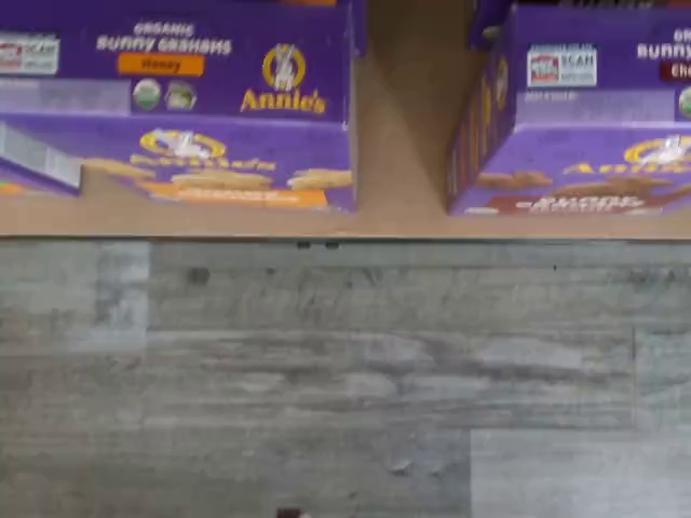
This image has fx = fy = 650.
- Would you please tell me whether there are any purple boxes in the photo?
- Yes, there are purple boxes in the photo.
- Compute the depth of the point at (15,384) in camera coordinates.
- 50.4 cm.
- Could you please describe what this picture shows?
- Purple boxes of Annie's Organic Bunny Grahams sit on a tan shelf above a grey wood-look floor.
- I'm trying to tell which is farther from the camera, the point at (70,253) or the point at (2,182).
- The point at (70,253).
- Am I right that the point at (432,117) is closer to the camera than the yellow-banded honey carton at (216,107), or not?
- No.
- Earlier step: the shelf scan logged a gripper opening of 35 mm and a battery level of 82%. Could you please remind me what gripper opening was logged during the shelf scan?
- The logged gripper opening was 35 mm.
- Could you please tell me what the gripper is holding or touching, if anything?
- The gripper does not appear to be holding or touching anything in view.
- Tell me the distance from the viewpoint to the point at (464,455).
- 49.4 cm.
